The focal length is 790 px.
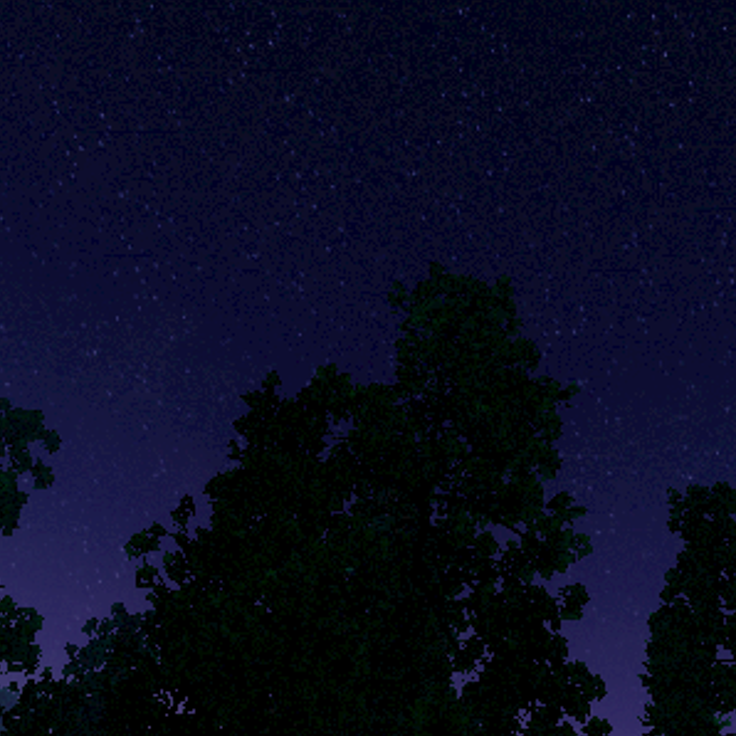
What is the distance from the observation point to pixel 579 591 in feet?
141

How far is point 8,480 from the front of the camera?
7548 cm

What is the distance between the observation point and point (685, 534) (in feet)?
159

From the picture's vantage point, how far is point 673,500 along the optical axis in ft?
171
